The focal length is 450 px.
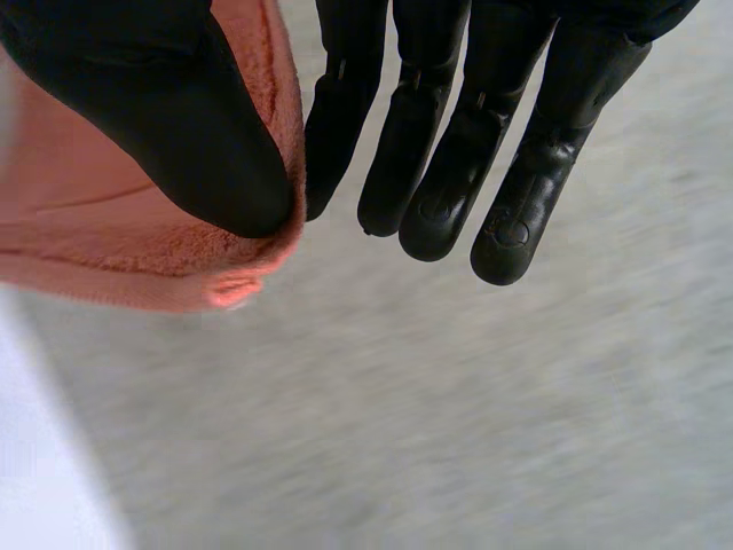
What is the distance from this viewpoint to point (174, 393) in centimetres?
53.3

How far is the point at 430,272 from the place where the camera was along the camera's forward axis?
56.9 centimetres

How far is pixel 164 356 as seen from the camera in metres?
0.53

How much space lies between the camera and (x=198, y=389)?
1.760 ft

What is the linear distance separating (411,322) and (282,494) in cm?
26.7

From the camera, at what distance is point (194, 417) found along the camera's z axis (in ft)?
1.76

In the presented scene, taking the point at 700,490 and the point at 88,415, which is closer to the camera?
the point at 88,415

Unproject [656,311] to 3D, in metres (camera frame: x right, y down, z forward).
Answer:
(0.405, 0.055, 0.616)

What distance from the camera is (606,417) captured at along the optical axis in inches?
24.11

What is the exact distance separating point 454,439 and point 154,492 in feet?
1.23

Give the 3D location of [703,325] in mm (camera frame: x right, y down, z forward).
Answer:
(479, 77, 627)

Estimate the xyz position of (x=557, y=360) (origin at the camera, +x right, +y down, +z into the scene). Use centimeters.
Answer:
(25.9, 11.9, 59.9)

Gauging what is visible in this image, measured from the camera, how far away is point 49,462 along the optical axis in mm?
479

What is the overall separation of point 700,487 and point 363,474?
1.595 ft

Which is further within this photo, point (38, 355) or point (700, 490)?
point (700, 490)

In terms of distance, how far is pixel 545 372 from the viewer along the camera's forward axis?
1.959ft

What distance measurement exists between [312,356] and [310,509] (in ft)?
0.64

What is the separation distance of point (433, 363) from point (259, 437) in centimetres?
23.3

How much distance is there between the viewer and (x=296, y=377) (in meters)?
0.55

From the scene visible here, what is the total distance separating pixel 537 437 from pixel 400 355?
0.22m

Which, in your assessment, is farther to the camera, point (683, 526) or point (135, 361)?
point (683, 526)
